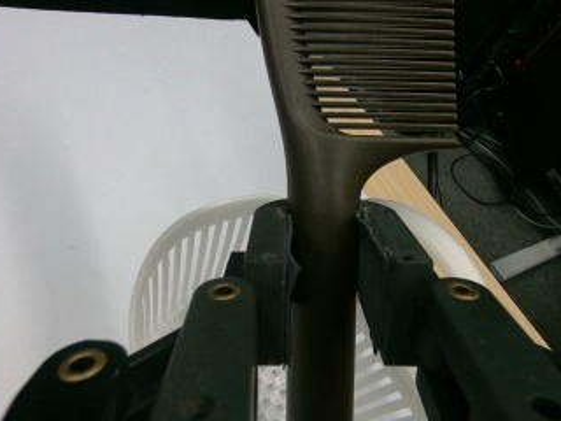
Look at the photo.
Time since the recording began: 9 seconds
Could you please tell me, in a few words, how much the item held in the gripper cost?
Can't tell from the photo.
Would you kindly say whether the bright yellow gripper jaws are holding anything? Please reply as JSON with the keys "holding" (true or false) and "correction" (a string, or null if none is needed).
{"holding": true, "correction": "The gripper jaws are black, not bright yellow."}
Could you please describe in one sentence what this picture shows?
A black gripper holds a dark brown comb upright above a white slotted basket, with a white surface on the left and cables on a dark floor to the right.
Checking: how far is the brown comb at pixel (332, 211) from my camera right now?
9.1cm.
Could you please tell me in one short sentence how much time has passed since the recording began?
9 seconds have passed since the recording began.
